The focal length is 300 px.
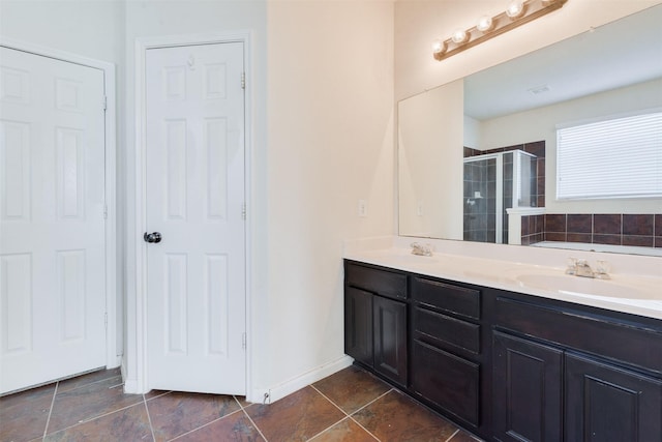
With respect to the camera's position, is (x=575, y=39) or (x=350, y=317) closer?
(x=575, y=39)

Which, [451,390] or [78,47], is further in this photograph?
[78,47]

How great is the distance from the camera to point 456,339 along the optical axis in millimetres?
1453

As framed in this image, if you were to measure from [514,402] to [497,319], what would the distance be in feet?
1.11

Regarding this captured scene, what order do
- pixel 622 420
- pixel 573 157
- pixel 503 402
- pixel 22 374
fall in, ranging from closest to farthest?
1. pixel 622 420
2. pixel 503 402
3. pixel 573 157
4. pixel 22 374

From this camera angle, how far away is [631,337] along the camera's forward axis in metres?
0.98

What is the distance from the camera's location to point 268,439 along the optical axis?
1466mm

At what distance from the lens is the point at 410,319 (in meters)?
1.68

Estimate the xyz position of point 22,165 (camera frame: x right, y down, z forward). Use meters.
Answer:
(-1.87, -0.34, 1.82)

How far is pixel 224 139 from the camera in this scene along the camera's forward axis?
5.70 ft

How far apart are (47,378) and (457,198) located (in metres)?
2.89

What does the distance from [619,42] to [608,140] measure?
446mm

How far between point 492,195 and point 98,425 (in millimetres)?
2510

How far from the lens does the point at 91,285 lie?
6.66ft

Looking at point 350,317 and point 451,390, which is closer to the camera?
point 451,390

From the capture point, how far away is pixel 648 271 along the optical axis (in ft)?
4.33

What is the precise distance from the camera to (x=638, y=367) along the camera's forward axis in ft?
3.18

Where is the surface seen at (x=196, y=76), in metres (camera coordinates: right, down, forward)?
(-0.78, -0.84, 1.74)

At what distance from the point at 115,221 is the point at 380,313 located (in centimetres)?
191

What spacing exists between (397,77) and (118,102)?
203 cm

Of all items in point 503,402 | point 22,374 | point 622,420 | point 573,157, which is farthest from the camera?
point 22,374

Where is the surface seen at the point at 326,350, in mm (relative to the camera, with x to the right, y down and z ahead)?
(-31, 873, 2031)

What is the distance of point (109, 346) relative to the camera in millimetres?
2094
